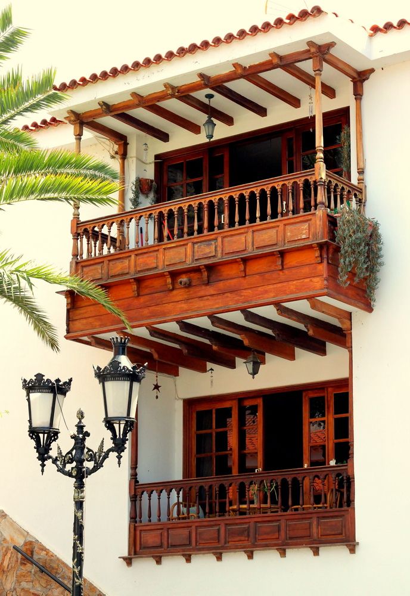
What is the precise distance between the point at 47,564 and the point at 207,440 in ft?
9.62

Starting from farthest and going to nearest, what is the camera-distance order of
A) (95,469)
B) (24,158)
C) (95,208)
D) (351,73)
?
(95,208) → (351,73) → (24,158) → (95,469)

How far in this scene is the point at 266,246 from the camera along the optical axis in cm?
1253

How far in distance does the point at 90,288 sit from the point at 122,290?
1.34 metres

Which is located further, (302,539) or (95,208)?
(95,208)

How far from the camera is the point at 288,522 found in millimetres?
13000

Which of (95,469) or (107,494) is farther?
(107,494)

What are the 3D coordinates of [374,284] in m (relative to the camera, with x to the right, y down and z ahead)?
(2.09, -0.17, 12.70)

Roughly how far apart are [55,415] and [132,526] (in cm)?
579

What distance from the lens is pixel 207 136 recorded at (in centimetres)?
1460

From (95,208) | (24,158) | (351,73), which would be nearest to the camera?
(24,158)

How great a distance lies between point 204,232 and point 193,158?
8.70ft

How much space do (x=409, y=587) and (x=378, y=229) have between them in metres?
4.32

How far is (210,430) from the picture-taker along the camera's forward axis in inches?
605

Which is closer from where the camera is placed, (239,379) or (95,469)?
(95,469)

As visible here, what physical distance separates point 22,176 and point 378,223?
450cm

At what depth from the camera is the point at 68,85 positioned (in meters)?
14.2

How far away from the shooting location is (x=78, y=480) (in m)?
8.74

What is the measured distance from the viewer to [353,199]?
12.8 m

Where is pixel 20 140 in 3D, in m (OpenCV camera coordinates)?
(-2.22, -1.89, 12.38)

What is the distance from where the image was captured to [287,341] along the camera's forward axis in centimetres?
1362

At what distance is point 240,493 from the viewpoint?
15.0 meters

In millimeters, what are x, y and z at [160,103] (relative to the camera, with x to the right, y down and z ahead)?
(-629, -2755, 14594)
